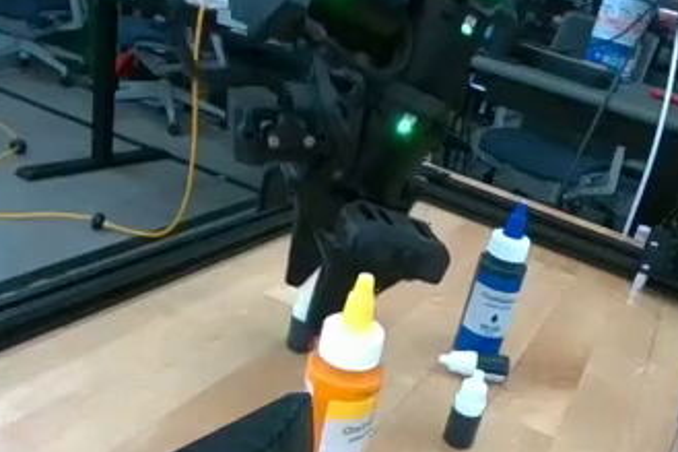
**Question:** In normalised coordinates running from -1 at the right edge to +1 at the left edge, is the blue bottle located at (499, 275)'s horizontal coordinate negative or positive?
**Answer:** Negative.

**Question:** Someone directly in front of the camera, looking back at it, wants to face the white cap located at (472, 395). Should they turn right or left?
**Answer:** Left.

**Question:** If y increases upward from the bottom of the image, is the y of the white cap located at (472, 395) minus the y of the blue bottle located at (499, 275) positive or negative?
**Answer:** Negative.

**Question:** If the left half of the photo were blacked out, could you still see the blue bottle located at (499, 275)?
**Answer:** Yes.

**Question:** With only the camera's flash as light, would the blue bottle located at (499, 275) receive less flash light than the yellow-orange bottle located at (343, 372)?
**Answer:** Yes.

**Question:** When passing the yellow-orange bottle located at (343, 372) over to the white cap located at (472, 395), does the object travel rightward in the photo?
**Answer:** Yes.

